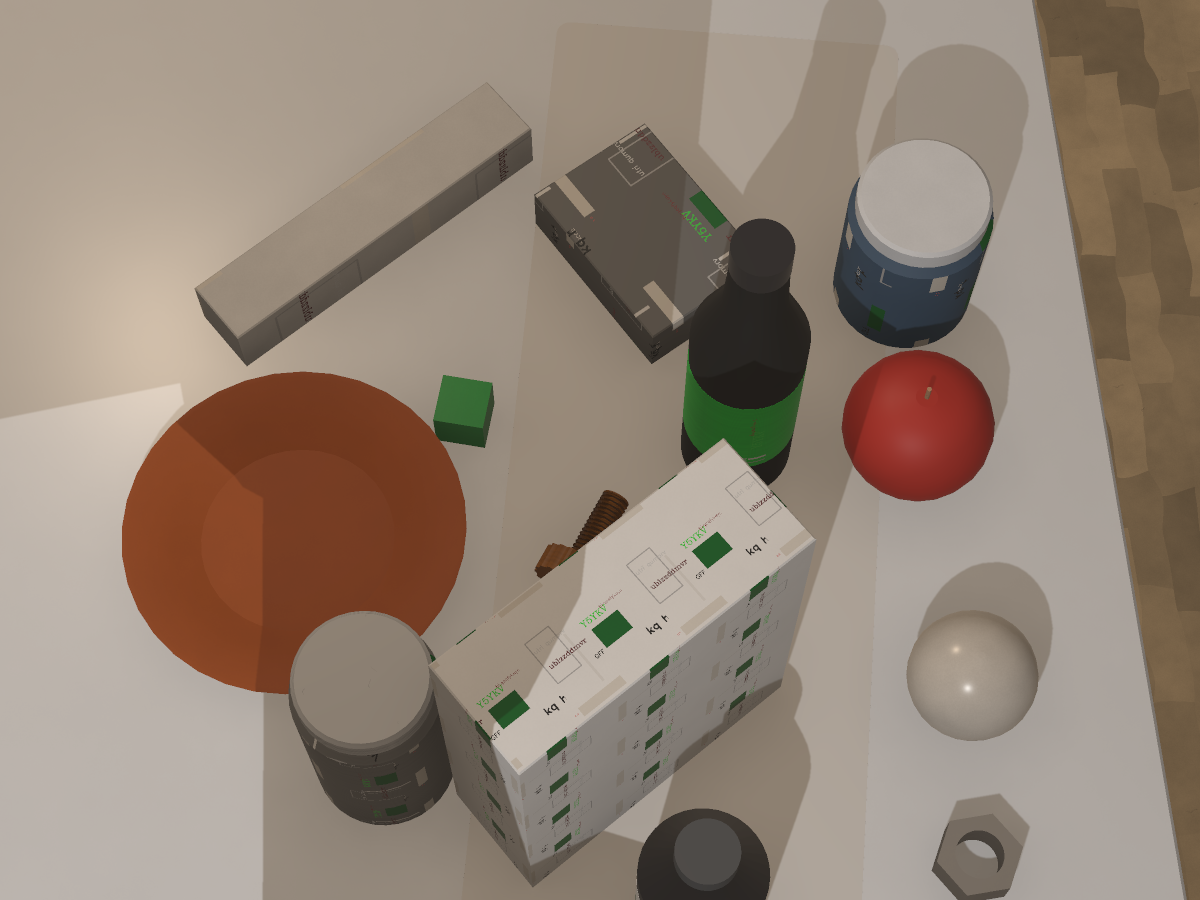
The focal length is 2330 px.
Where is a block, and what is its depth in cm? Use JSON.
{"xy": [464, 411], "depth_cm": 125.8}
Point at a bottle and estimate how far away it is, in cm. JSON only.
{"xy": [702, 859], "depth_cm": 104.1}
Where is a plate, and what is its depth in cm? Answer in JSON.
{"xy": [289, 522], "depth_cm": 125.8}
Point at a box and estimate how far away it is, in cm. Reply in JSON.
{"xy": [365, 223], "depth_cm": 129.1}
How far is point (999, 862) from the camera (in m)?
1.185
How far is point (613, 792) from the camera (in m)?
1.140
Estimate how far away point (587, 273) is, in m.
1.301
